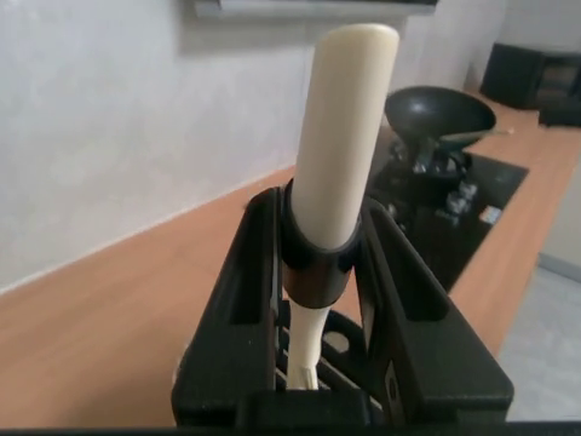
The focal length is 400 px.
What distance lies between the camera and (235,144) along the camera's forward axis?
33.38 inches

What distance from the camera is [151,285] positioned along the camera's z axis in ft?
1.934

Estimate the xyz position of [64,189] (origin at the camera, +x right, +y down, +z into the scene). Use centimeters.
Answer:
(-34.4, -4.3, 59.4)

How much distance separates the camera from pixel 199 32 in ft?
2.190

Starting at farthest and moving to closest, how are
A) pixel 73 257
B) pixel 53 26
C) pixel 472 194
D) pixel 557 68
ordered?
pixel 557 68
pixel 472 194
pixel 73 257
pixel 53 26

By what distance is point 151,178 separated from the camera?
2.378 ft

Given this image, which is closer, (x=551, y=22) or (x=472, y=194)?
(x=472, y=194)

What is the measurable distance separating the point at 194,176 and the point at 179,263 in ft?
0.731

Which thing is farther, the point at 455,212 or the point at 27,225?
the point at 455,212

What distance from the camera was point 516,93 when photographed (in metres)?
1.492

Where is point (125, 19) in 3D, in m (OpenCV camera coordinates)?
(-0.238, -0.284, 0.563)

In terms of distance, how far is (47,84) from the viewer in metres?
0.515

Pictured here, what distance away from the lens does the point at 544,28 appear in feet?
5.152

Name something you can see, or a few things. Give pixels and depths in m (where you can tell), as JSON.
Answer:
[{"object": "dark pan", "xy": [441, 115], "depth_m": 1.039}, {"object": "handle", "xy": [339, 144]}]

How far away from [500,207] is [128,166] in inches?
29.33

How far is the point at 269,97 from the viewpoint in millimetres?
863

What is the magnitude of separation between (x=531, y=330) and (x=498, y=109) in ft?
2.806

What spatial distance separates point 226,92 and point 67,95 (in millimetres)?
305
